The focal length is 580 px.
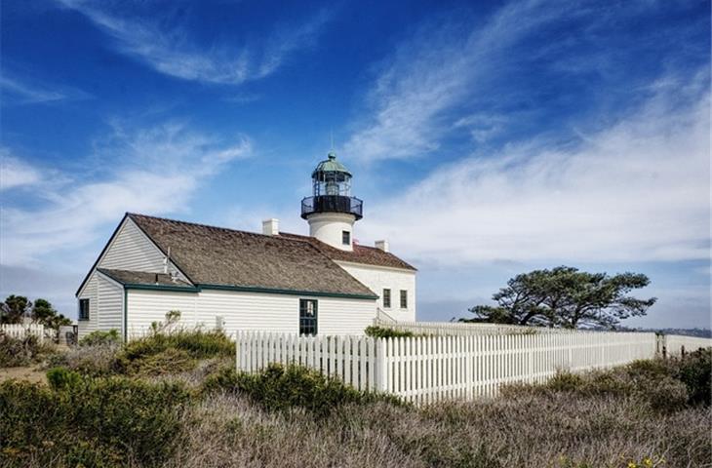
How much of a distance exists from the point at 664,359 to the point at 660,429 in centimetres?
1267

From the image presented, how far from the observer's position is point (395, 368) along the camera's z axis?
8.99m

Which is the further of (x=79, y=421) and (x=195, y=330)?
(x=195, y=330)

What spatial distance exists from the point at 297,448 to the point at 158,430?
116 cm

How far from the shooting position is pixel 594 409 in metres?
7.11

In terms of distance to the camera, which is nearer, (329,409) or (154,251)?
(329,409)

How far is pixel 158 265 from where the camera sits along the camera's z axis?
2086 centimetres

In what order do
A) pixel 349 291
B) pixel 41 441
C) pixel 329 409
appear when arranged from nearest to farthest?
pixel 41 441, pixel 329 409, pixel 349 291

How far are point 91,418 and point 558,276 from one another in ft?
101

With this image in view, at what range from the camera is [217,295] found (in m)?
20.3

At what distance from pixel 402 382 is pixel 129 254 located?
1626cm

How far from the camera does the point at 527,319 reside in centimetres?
3391

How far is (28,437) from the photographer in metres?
4.50

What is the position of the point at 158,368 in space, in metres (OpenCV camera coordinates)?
(-4.28, 2.91, 12.64)

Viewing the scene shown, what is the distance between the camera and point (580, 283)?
3259 centimetres

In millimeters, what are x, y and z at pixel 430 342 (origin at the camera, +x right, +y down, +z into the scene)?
(1243, 1812, 9711)

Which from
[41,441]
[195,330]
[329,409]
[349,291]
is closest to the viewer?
[41,441]

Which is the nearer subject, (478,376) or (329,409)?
(329,409)

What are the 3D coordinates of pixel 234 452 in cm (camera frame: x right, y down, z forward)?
(-99, 179, 476)

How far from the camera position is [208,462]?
4590mm

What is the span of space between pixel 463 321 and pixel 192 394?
29231 millimetres

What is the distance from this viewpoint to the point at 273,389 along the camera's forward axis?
7898mm

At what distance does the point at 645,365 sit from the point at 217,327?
43.4 feet
